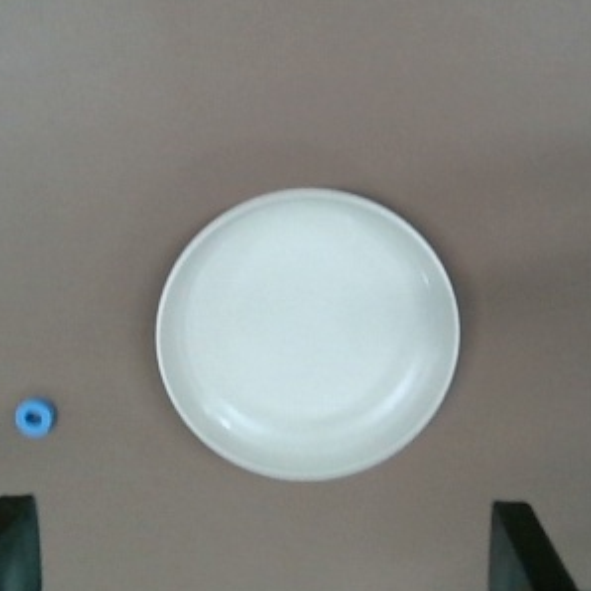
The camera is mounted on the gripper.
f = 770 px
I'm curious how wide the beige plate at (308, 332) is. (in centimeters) About 20.0 centimeters, judging by the image.
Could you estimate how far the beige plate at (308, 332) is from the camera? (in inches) I'd say 20.5 inches.
